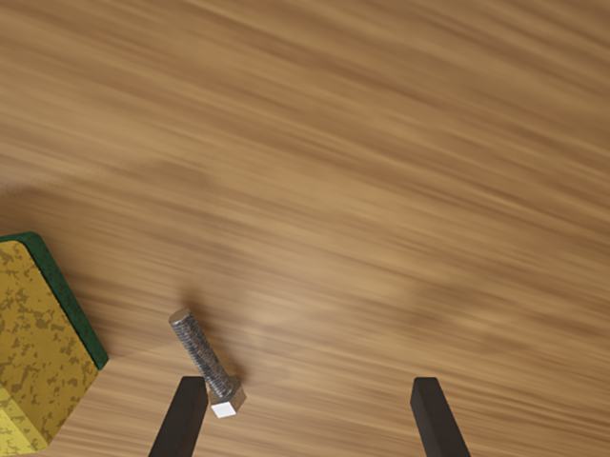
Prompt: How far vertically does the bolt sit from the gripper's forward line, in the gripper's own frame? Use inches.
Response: 0.2 inches up

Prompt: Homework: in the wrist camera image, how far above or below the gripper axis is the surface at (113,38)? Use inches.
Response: 4.3 inches up

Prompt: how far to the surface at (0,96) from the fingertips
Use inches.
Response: 5.1 inches

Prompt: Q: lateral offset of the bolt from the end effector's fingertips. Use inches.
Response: 1.5 inches left

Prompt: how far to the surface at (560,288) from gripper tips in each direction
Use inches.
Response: 3.5 inches right, then 1.3 inches up, then 0.7 inches forward

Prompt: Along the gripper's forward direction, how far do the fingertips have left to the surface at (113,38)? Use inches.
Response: 0.6 inches

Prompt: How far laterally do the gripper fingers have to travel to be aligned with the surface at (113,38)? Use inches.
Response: 2.0 inches left

